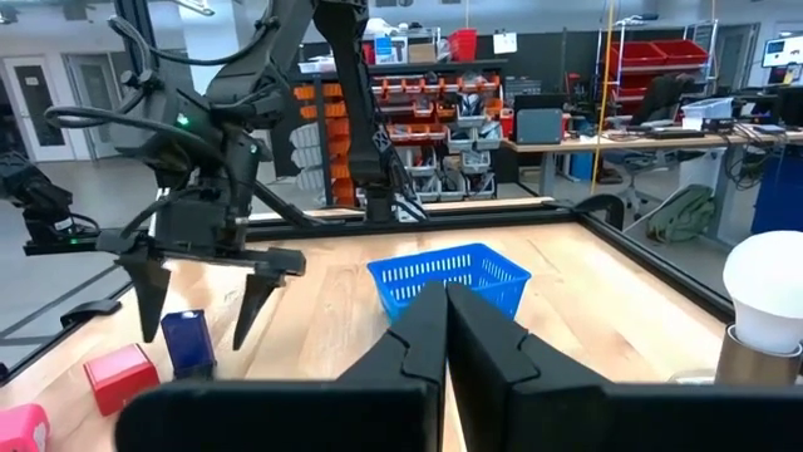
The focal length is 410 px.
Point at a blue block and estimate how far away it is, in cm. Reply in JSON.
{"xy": [188, 342], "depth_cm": 37.1}
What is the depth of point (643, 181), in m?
3.274
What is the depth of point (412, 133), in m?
2.118
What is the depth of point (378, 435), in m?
0.035
